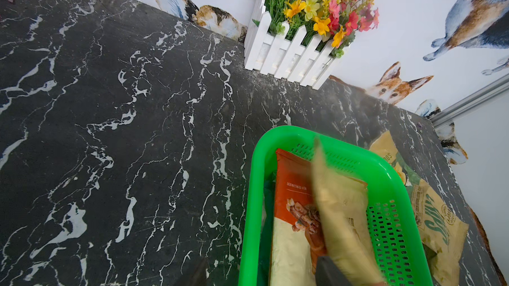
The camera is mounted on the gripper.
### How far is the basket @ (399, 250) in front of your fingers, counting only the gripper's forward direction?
Around 13.6 cm forward.

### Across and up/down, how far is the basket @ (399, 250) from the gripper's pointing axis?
Go 20.6 cm right and 15.9 cm down.

